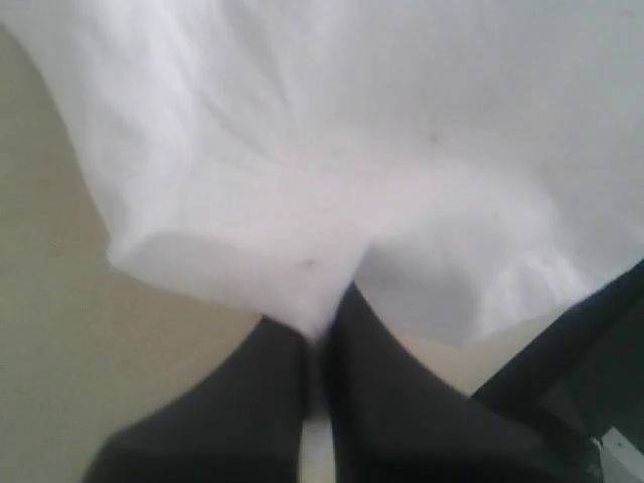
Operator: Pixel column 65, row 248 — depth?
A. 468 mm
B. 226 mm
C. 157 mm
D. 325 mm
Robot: C.
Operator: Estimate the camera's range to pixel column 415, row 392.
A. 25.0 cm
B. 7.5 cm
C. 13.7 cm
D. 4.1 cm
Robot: B.
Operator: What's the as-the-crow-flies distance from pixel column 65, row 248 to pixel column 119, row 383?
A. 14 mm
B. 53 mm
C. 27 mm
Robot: B.
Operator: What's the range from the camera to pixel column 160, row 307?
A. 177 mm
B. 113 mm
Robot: A.
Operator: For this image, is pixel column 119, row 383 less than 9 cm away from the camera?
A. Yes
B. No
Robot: B.
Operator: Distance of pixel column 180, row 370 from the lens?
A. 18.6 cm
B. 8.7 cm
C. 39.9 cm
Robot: A.
